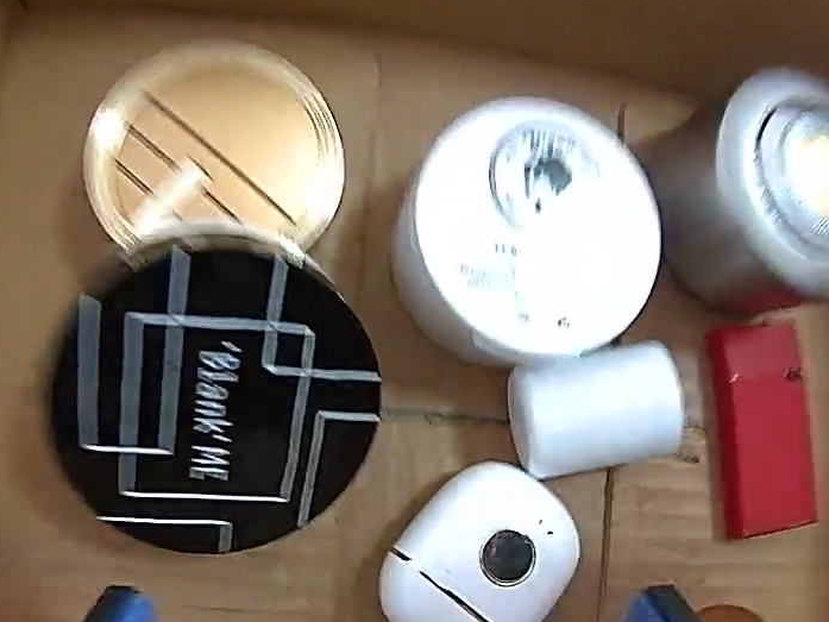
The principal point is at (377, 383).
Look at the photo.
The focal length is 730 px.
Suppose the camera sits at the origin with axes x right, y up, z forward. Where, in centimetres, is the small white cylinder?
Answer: [5.6, -0.5, 18.6]
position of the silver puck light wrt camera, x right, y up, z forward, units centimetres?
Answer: [10.3, 5.3, 16.7]
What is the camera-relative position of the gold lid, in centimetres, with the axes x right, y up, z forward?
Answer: [-4.1, 5.8, 16.8]
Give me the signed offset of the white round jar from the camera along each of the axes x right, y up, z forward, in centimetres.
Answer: [3.5, 4.0, 17.5]
